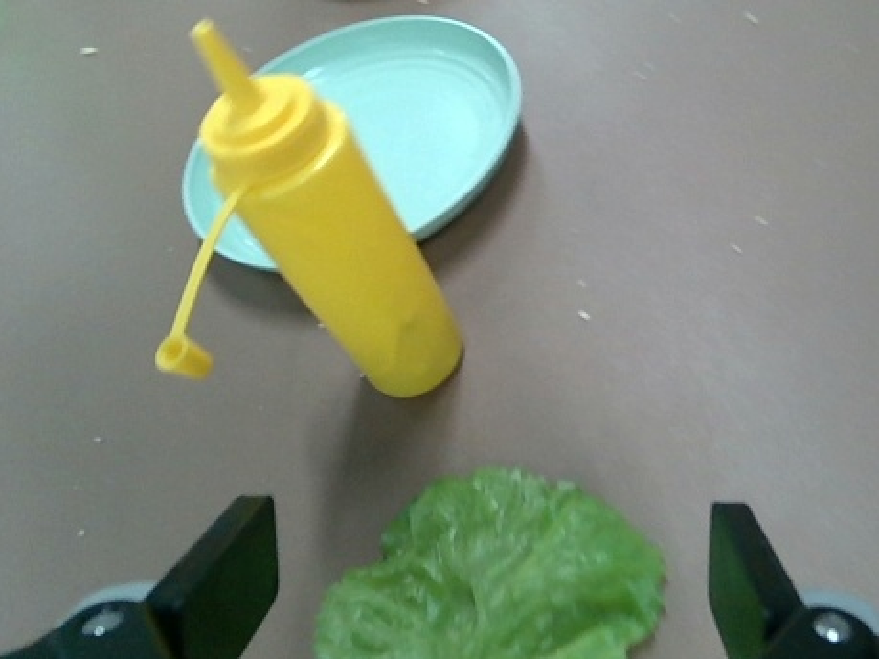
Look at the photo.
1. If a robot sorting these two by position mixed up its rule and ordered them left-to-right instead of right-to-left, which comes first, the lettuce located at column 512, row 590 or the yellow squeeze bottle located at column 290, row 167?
the yellow squeeze bottle
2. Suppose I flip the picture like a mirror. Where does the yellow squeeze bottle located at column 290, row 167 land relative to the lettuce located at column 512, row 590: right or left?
right
